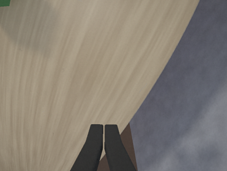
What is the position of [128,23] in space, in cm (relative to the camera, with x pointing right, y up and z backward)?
(1.1, 4.3, -9.9)

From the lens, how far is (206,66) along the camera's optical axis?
0.496 metres

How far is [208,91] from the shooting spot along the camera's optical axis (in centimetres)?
45.3

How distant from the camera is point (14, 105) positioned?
130 mm

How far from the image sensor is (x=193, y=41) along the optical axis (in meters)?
0.615

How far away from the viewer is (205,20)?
1.815 ft

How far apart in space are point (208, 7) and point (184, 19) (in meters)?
0.669

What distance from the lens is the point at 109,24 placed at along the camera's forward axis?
0.099 metres

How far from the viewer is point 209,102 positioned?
0.436 metres

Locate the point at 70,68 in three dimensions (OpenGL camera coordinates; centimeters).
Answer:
(-3.4, 1.3, -11.4)

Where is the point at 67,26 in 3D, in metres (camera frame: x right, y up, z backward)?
(-0.033, 0.042, -0.098)

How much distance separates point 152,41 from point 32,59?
96 mm

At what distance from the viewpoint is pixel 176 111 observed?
58.5cm

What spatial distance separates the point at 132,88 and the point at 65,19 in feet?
0.248

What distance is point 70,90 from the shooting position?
124 mm
